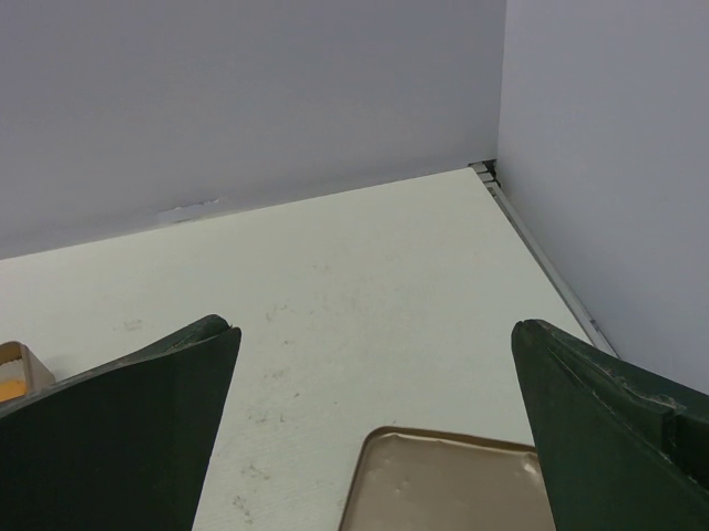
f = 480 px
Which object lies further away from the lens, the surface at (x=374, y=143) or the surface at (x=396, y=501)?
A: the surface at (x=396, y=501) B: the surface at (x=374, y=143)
B
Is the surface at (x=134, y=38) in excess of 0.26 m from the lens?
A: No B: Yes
B
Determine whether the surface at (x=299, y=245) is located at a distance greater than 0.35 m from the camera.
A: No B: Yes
B
